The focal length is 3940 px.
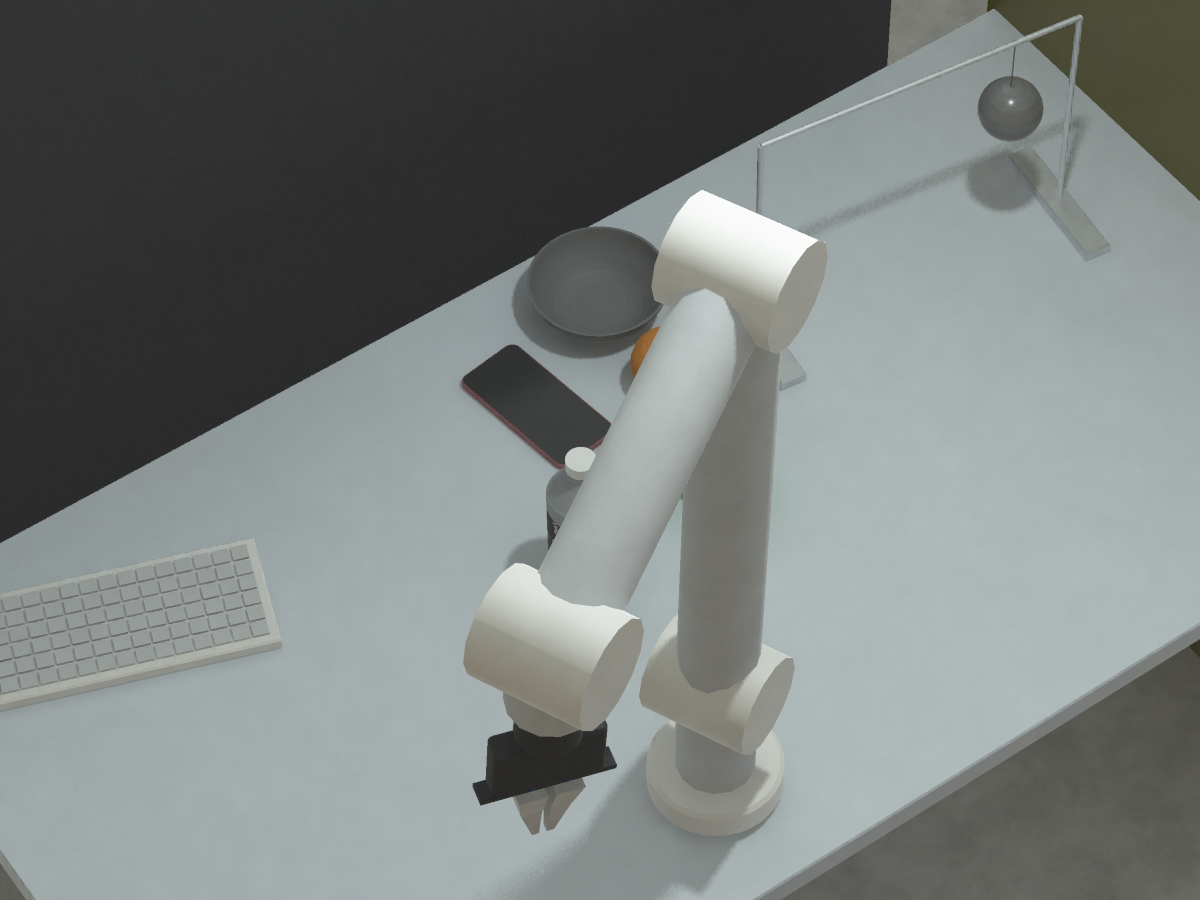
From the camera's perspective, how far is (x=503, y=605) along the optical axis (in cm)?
309.3

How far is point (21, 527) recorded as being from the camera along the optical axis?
4272 millimetres

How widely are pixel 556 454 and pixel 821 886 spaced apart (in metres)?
0.777

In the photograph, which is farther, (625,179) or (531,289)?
(625,179)

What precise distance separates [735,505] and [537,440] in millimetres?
655

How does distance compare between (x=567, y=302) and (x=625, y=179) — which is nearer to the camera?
(x=567, y=302)

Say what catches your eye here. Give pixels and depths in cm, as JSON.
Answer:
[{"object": "keyboard", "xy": [134, 623], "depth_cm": 384.1}, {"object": "bowl", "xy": [595, 284], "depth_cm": 411.4}]

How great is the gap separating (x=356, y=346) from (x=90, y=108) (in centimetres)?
62.4

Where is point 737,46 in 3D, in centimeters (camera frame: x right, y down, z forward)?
(15.6, -45.8, 447.1)

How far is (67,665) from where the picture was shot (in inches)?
150.04

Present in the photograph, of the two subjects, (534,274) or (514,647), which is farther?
(534,274)

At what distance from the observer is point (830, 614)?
385.7 cm

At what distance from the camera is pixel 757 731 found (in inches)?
141.57

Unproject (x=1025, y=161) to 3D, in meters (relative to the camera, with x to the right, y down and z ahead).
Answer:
(0.453, -0.307, 4.201)

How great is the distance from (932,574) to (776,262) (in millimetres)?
824

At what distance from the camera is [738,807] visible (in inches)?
144.90

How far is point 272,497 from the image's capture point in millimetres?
3954

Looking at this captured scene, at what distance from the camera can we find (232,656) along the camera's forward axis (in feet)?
12.565
